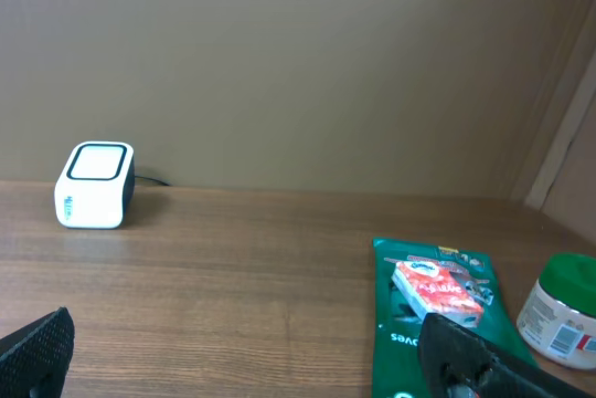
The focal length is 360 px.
**Question:** what sideways move puts the gripper in line with the green packet @ x=397, y=379?
(A) 0.122 m to the left
(B) 0.122 m to the right
**Answer:** (B) 0.122 m to the right

**Question:** For the next grasp on the jar @ x=560, y=320, shift left or shift right?
(A) right
(B) left
**Answer:** (A) right

**Question:** How much reach is still needed along the approach axis to get level with the green packet @ x=397, y=379?
(A) 0.130 m
(B) 0.250 m
**Answer:** (A) 0.130 m

**Question:** Report the depth value at the jar @ x=560, y=320.
(A) 0.180 m
(B) 0.316 m
**Answer:** (B) 0.316 m

